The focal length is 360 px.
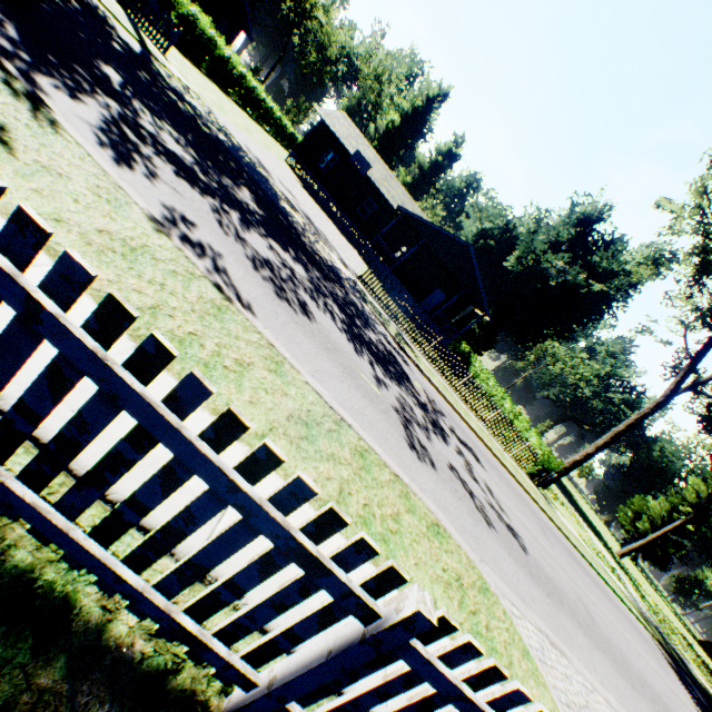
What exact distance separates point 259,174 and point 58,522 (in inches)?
599

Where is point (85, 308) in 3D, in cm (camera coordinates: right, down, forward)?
(-209, -36, 275)

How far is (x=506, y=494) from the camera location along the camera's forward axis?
38.4ft

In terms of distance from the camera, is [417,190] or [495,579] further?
[417,190]

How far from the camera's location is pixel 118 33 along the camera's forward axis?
10672 mm

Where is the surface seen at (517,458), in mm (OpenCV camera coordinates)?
(8675, 5515, 19078)

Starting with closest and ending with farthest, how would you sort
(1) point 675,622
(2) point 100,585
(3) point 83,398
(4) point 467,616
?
(2) point 100,585 → (3) point 83,398 → (4) point 467,616 → (1) point 675,622

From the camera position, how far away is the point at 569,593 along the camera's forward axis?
953cm

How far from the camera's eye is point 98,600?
1748mm

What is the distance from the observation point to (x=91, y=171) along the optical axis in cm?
413

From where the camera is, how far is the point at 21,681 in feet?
4.62

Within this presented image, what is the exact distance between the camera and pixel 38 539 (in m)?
1.66

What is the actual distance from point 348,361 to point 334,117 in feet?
100

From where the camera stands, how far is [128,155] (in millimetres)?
5551

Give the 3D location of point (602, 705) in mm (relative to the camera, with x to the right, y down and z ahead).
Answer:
(4183, 5939, 6043)

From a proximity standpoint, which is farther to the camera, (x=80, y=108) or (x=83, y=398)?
(x=80, y=108)

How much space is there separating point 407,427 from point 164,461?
19.6 feet

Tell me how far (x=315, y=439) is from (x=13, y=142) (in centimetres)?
415

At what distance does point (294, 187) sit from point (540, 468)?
2181 cm

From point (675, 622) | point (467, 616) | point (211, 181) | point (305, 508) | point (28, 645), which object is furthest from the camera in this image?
point (675, 622)

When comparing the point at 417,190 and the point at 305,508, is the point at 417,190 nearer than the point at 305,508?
No

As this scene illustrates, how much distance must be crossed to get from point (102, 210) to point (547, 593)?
10.6 m

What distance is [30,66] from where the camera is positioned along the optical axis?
491cm
